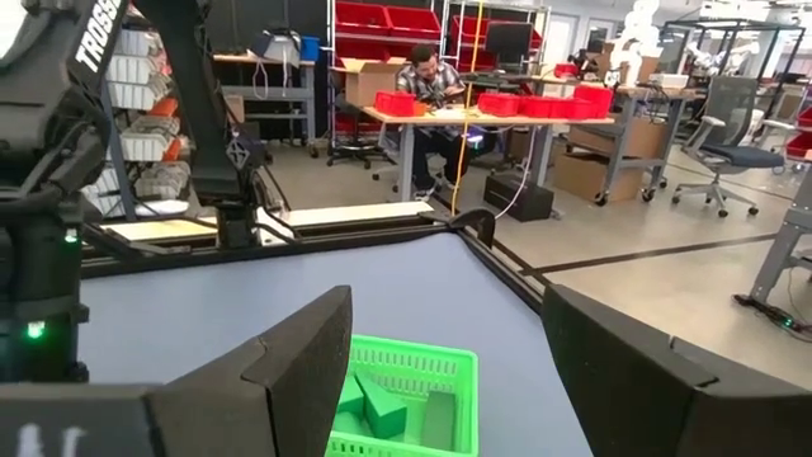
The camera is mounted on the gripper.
**The green block @ column 385, row 408 — how much sideways and how much up or down to line up? (Unit: millimetres) A rough figure will do. Spell it out.**
left thirty millimetres and down two hundred two millimetres

**how far is the hand from the green tray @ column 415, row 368 at the finger tips
(Unit: millimetres) A rough figure will do. Spell it out.**
two hundred ninety-five millimetres

**how much to nudge the hand left or right for the green brick @ column 350, row 400
(Unit: millimetres) A rough figure will do. Spell it out.**
left sixty millimetres

